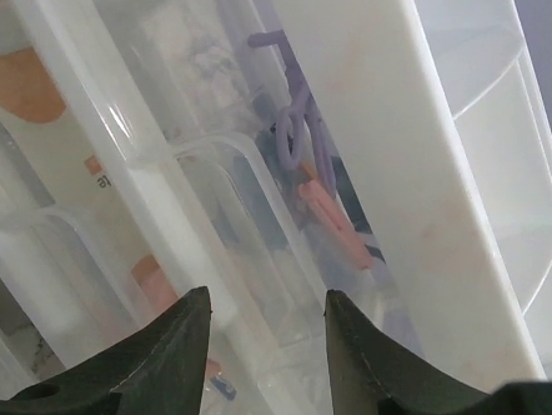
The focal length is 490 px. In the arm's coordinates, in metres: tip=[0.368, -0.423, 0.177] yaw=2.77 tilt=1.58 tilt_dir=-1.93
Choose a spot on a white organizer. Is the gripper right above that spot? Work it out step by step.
White organizer: pixel (385, 158)
Going straight down, the gripper lands at: (266, 300)
Offset right in the image ≈ -0.026 m, ignoring height (the point only appears right of the landing spot because of the viewpoint)
Offset up in the image ≈ 0.009 m
Image right, in the arm's axes = (cos(yaw), sin(yaw)) = (cos(2.77), sin(2.77)) = (-0.932, 0.363)
Image up, in the arm's axes = (-sin(yaw), cos(yaw)) = (-0.363, -0.932)
Move = offset right · image right + offset up · image up = -0.026 · (-0.932, 0.363) + 0.009 · (-0.363, -0.932) = (0.021, -0.018) m
New position = tip + move = (0.368, -0.423) + (0.021, -0.018) = (0.389, -0.441) m
Length of the move = √(0.021² + (-0.018)²) = 0.028 m
Lined up (within 0.02 m)? 0.028 ≥ 0.02, so no
